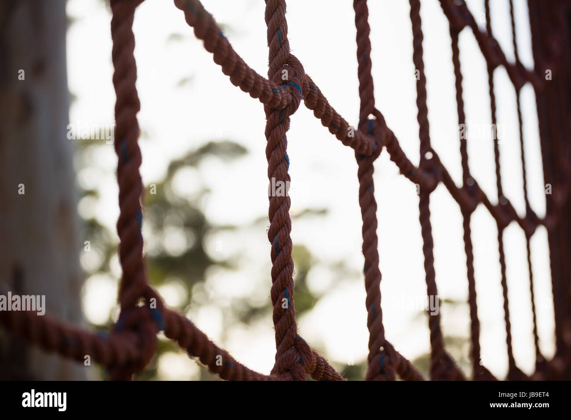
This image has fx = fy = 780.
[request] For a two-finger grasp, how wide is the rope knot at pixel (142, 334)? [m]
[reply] The true width of the rope knot at pixel (142, 334) is 0.042 meters.
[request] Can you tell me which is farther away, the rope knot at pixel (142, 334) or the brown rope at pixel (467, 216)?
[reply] Between the rope knot at pixel (142, 334) and the brown rope at pixel (467, 216), the greater distance from the camera belongs to the brown rope.
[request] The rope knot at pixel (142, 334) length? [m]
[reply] The true length of the rope knot at pixel (142, 334), not its pixel size, is 0.071 meters.
